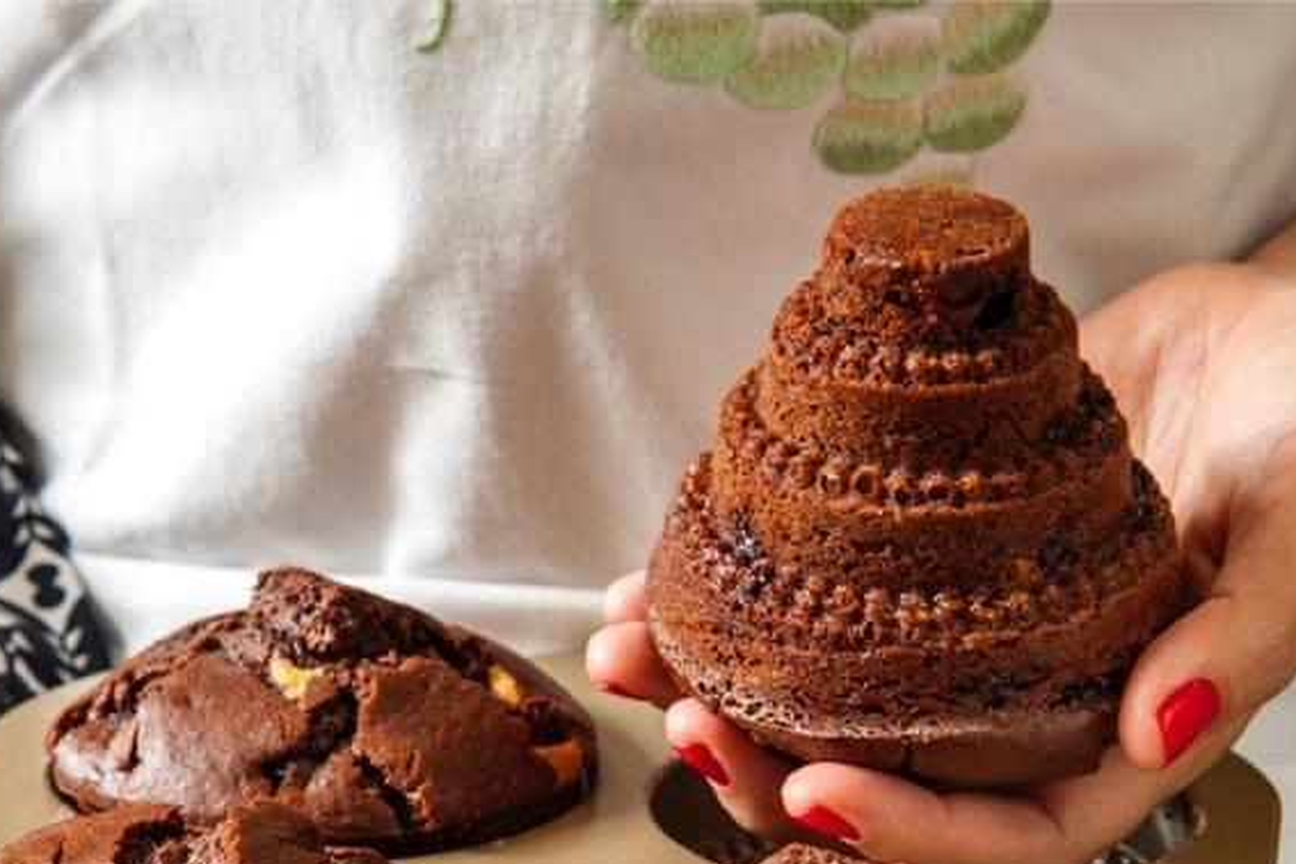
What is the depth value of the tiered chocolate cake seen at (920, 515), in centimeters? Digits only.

57.0

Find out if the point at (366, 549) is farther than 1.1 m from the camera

No.

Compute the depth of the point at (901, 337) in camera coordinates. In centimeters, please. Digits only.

56.8

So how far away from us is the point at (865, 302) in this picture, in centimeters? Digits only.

56.9

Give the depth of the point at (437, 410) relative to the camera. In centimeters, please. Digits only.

72.4

